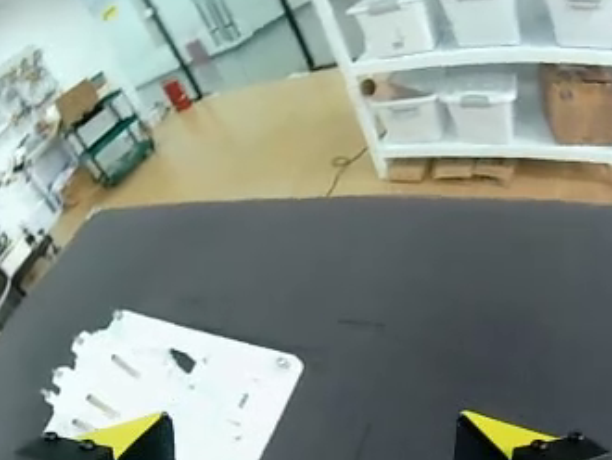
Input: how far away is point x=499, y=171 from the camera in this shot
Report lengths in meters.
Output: Somewhere near 1.373m.
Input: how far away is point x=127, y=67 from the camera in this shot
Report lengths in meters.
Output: Somewhere near 3.729m.
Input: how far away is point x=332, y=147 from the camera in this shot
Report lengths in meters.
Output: Somewhere near 2.001m.
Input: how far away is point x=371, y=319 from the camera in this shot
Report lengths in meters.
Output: Somewhere near 0.347m.
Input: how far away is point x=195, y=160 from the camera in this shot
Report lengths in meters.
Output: Somewhere near 2.613m.
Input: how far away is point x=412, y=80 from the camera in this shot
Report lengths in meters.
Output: Somewhere near 1.409m.
